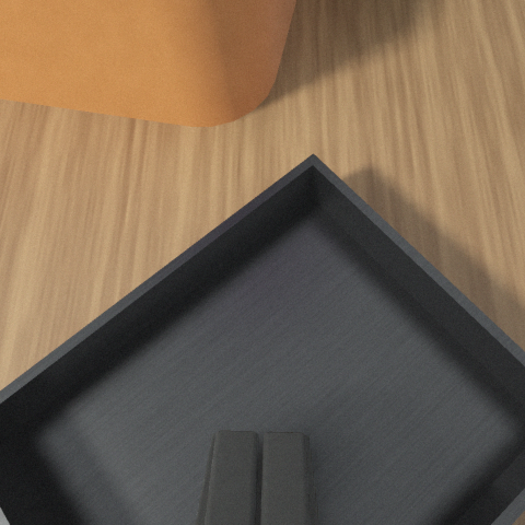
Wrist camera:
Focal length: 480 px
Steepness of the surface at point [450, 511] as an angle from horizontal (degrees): 0
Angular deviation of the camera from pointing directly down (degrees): 22
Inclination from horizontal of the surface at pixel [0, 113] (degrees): 0
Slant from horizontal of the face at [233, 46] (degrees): 90
